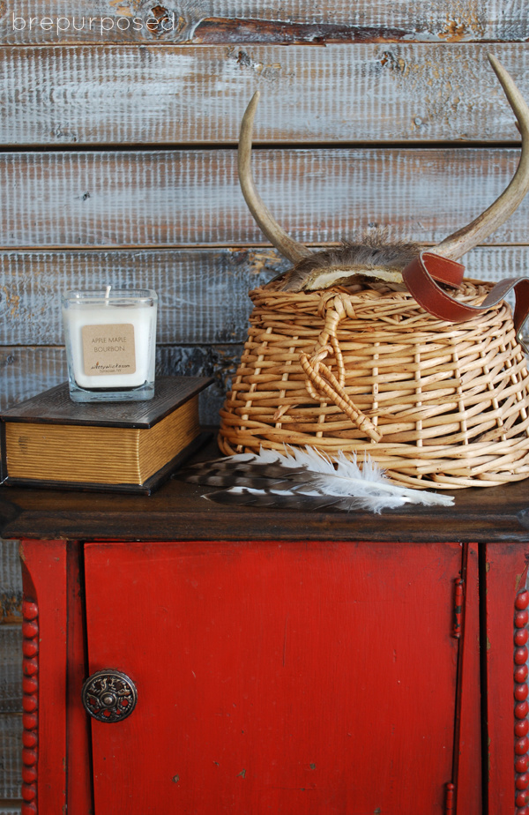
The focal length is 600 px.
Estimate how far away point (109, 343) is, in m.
0.788
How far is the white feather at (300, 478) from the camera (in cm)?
70.6
